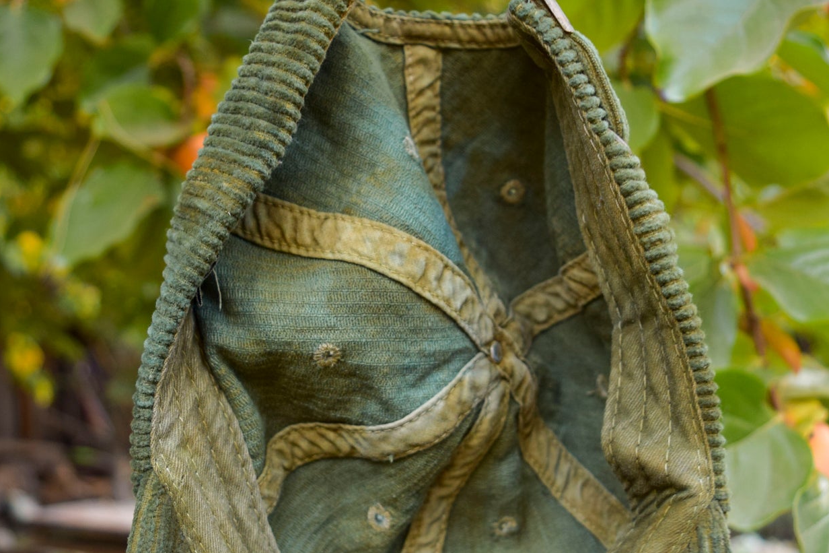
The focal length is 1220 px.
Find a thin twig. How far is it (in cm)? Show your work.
Pixel: (735, 225)
Opposite edges: (709, 88), (761, 358)
Size in pixels = sqrt((761 - 709)^2 + (358 - 88)^2) = 275 px
Actual size: about 10.4 cm
Distance = focal length * actual size / size in pixels = 1220 * 10.4 / 275 = 46.1 cm
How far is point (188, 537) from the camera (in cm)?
31.7
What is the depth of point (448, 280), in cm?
38.3
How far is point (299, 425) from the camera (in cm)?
38.1
